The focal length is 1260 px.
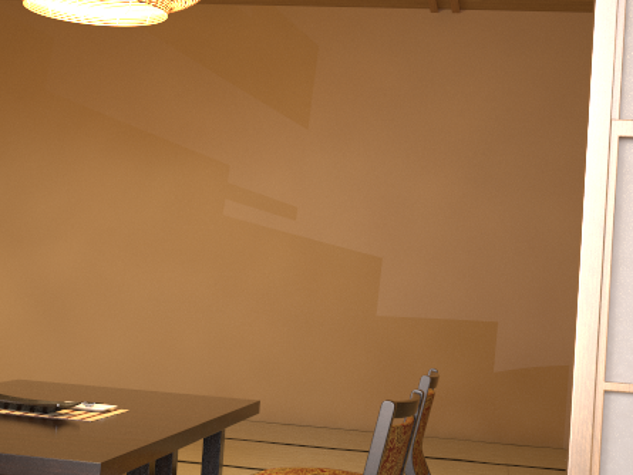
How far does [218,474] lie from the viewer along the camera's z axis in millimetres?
4712

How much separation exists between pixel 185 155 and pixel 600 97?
6.30 meters

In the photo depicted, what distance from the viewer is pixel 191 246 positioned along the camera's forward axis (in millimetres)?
7618

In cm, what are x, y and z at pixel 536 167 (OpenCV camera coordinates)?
(127, -40, 735)

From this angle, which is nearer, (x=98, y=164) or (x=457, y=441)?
(x=457, y=441)

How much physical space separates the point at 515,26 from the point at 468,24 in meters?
0.27

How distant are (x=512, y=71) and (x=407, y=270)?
51.4 inches

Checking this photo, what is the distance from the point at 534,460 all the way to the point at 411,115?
2134mm

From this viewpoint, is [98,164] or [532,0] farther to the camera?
[98,164]

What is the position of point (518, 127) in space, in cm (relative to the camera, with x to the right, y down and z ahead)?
(116, -64, 737)

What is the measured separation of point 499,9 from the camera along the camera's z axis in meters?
7.39

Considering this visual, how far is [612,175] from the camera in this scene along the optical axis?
4.79 ft

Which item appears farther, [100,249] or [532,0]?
[100,249]

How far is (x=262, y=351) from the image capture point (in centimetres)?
752

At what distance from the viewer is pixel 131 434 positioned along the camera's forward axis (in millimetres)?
3501

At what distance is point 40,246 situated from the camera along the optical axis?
776 centimetres

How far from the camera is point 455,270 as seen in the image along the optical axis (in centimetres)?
738

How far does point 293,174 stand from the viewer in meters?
7.55

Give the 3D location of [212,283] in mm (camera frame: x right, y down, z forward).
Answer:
(-627, 279, 7586)

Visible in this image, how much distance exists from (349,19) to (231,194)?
1.26 m

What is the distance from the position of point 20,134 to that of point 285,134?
168 centimetres
